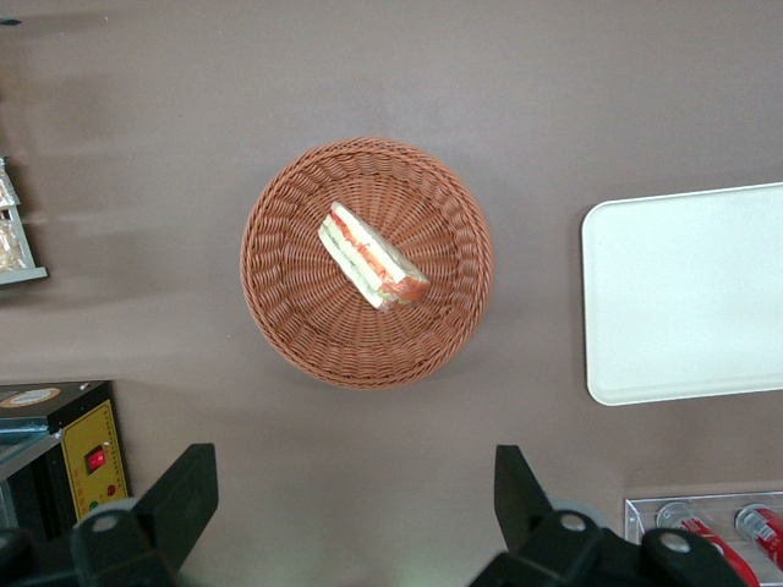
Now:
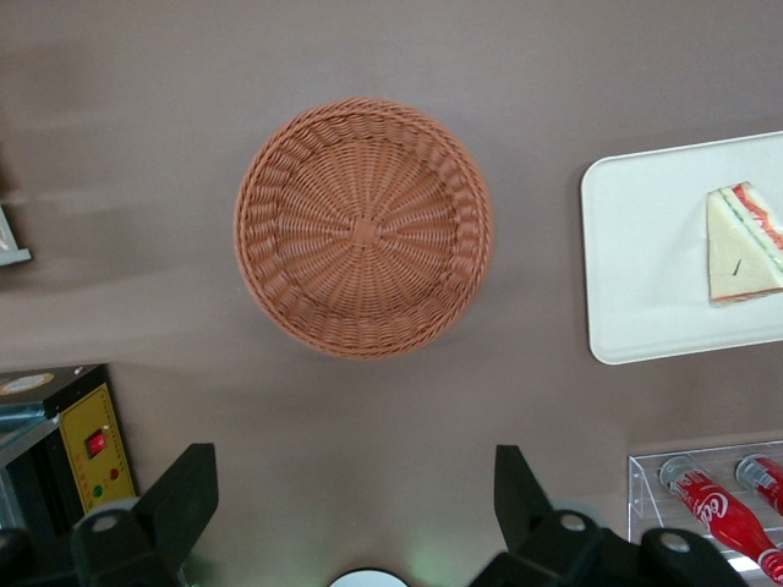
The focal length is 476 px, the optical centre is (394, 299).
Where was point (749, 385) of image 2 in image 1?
[749, 433]
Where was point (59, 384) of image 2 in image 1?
[64, 399]
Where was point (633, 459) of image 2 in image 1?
[629, 502]
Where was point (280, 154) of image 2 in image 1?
[289, 187]
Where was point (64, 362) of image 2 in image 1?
[70, 377]
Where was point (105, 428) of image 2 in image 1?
[106, 444]
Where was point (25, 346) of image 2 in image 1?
[35, 360]
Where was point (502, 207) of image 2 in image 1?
[503, 245]
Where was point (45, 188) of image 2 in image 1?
[65, 210]
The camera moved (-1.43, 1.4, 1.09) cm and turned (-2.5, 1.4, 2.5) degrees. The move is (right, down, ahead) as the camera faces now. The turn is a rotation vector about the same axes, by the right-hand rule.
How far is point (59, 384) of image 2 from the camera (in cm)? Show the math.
Match in image 1: (64, 399)
Lens distortion: small
With the camera's turn undone = (64, 399) rotated by (2.5, -1.4, -2.5) degrees = (54, 394)
Shift in y = 394 - 384 = 10 px
Pixels from centre = 394 - 299 = 95 px
Depth = (focal length * move down - pixels from centre * move ahead) / shift = (476 * 1.4 - 95 * 1.09) / 10 = (666.4 - 103.55) / 10 = 562.85 / 10 = 56.3 cm
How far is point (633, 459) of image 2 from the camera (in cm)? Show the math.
Match in image 1: (629, 502)
Lens distortion: small
With the camera's turn undone = (629, 502) rotated by (2.5, -1.4, -2.5) degrees = (619, 466)
Shift in x = 619 - 633 = -14 px
Pixels from centre = 619 - 394 = 225 px
Depth = (focal length * move right - pixels from centre * move ahead) / shift = (476 * (-1.43) - 225 * 1.09) / (-14) = (-680.68 - 245.25) / (-14) = -925.93 / (-14) = 66.1 cm
